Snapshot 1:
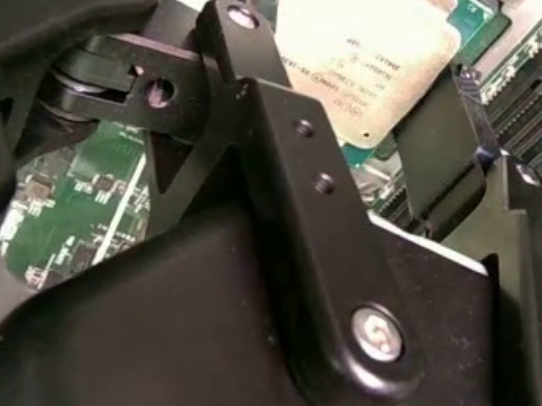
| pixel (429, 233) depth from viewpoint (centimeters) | 14 |
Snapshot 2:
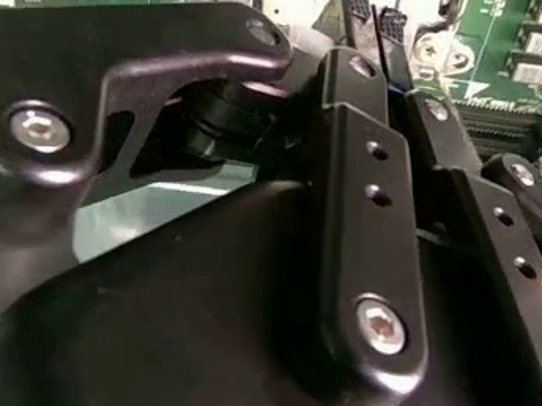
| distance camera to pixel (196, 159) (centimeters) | 12 |
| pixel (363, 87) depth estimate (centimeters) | 12 |
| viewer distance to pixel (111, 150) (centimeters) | 10 |
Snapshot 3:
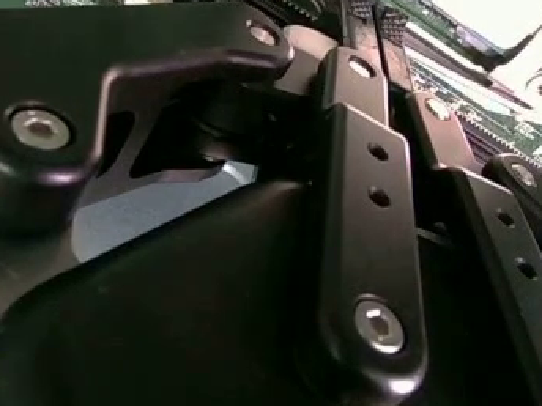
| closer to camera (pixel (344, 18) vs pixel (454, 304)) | pixel (454, 304) |
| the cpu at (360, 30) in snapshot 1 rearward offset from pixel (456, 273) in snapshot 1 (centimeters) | 5 |
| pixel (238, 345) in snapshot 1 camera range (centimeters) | 7 |
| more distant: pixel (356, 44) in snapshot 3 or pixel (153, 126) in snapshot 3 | pixel (356, 44) in snapshot 3 |
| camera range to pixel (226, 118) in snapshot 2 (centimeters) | 12 |
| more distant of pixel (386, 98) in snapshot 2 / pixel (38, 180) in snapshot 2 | pixel (386, 98) in snapshot 2 |
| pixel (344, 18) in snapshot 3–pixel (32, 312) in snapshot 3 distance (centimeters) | 10 |
